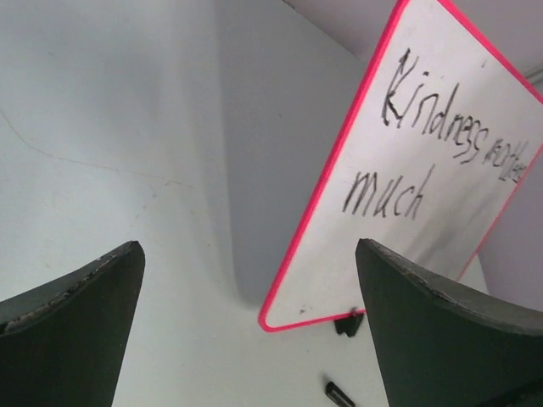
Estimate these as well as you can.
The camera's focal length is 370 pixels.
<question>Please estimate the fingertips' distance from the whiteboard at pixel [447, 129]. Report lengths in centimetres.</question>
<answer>Approx. 27.5 cm</answer>
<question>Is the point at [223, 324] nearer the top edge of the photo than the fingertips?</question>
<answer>No</answer>
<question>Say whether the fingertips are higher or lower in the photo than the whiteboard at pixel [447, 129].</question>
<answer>Lower</answer>
